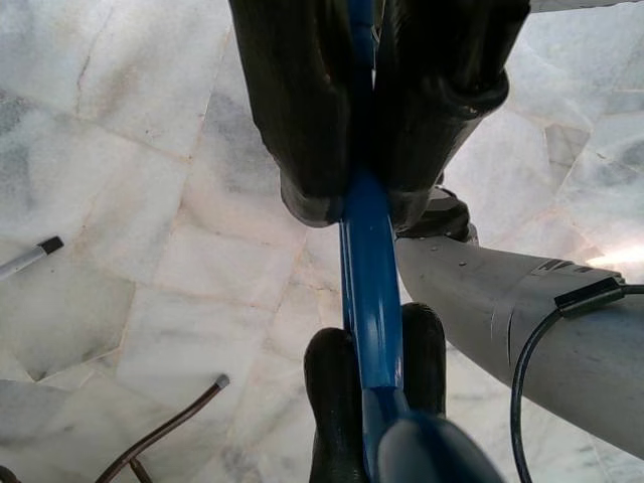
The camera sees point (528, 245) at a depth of 904 mm.
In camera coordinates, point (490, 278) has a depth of 283 mm.
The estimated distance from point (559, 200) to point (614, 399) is 787 mm.
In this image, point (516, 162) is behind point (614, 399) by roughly 633 mm.
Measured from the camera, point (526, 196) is 861 mm away.
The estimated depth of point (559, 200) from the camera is 873 mm.
